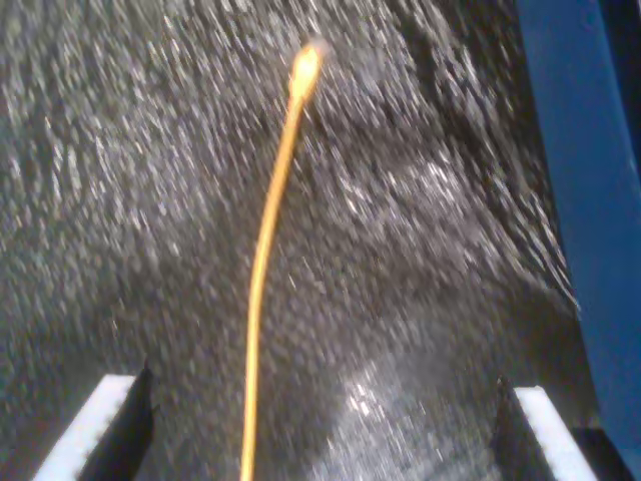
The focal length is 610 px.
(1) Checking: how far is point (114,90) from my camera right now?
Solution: About 35.5 centimetres
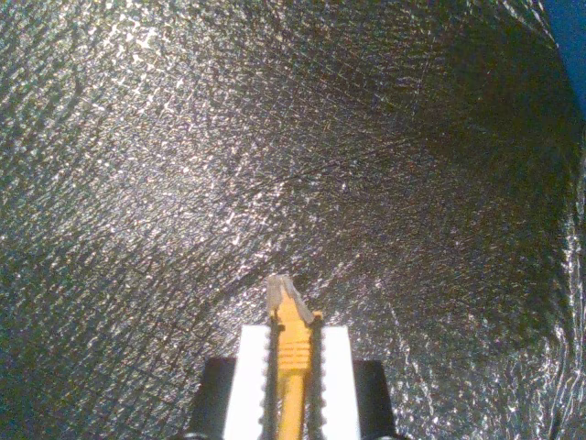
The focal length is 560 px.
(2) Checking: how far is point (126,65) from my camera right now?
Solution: About 31.5 centimetres
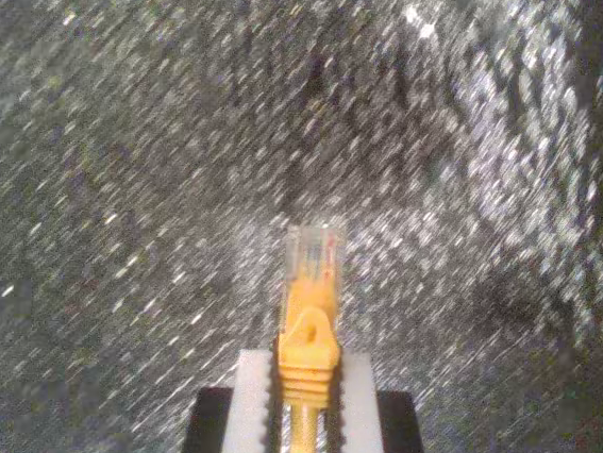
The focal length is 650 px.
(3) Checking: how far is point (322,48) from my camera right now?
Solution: About 24.2 centimetres
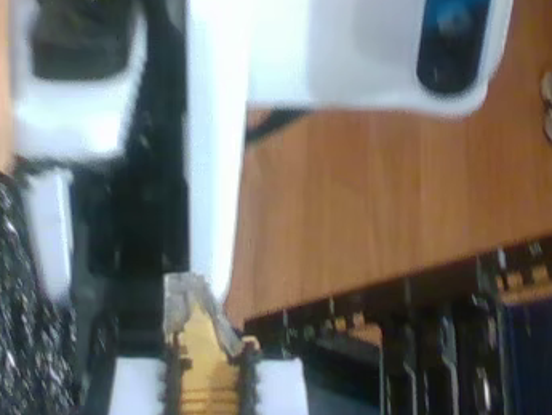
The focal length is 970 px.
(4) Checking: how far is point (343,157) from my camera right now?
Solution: About 206.1 centimetres
